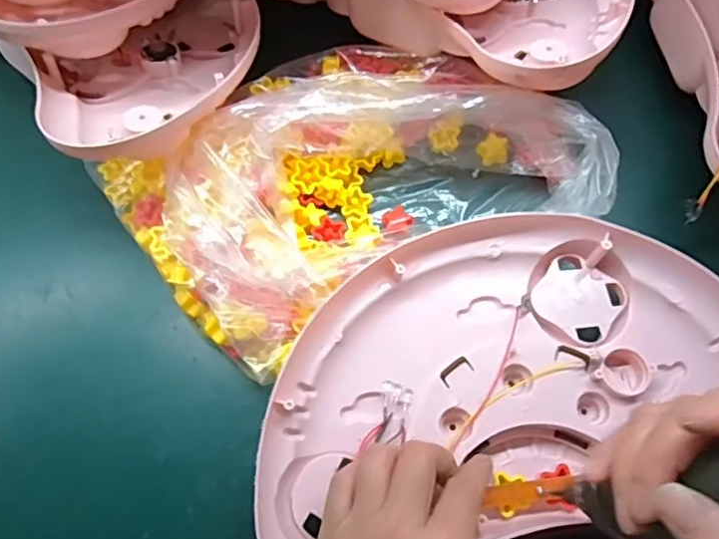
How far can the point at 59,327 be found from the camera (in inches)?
17.33

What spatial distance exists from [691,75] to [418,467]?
0.386 metres

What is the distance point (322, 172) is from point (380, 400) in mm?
182

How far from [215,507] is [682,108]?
1.597 ft

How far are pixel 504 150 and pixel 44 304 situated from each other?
0.383 meters

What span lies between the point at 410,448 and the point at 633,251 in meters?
0.211

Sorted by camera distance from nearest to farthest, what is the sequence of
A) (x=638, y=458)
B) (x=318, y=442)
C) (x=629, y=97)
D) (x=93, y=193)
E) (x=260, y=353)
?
(x=638, y=458)
(x=318, y=442)
(x=260, y=353)
(x=93, y=193)
(x=629, y=97)

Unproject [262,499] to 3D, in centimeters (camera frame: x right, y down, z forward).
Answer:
(-5.6, 13.3, 33.9)

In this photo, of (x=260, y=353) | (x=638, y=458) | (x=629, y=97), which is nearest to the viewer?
(x=638, y=458)

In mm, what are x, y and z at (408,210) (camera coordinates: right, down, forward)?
(40, -48, 478)

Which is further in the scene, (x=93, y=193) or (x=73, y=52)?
(x=93, y=193)

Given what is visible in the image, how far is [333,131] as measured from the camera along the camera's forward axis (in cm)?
44.7

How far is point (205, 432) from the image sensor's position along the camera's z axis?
1.352 ft

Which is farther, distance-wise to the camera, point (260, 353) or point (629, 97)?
point (629, 97)

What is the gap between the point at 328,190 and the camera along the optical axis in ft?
1.495

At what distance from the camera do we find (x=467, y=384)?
38.4cm

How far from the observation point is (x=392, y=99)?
16.99 inches

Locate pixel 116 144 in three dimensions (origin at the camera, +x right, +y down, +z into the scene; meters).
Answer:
(-0.167, -0.085, 0.398)

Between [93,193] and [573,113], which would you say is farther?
[93,193]

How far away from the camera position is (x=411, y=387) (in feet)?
1.266

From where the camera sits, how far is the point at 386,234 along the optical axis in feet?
1.470

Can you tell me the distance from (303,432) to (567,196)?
0.864 feet

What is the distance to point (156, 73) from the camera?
47.2cm
